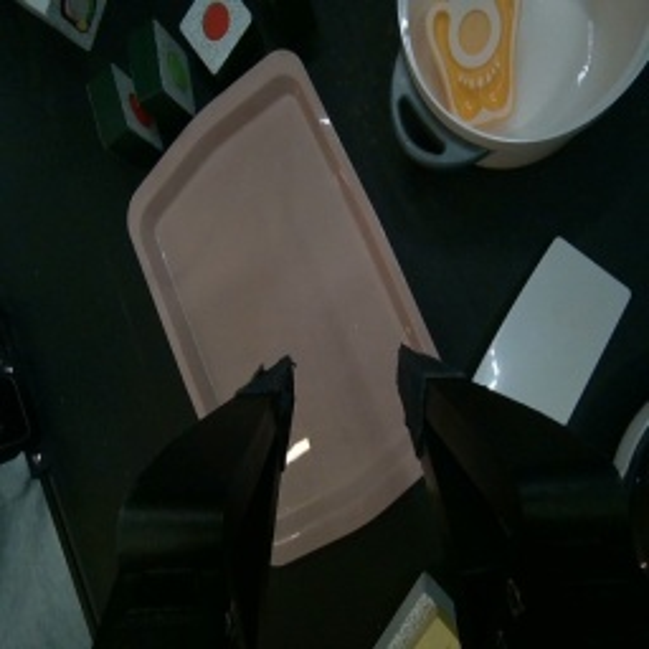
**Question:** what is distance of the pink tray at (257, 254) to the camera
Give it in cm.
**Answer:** about 27 centimeters

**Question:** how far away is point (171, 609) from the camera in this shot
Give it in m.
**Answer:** about 0.07 meters

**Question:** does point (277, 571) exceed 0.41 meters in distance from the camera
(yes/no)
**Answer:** no

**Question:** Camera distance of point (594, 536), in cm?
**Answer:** about 7 centimeters

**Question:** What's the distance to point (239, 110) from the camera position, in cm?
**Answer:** about 26 centimeters

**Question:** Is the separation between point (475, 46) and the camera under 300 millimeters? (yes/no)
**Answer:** yes

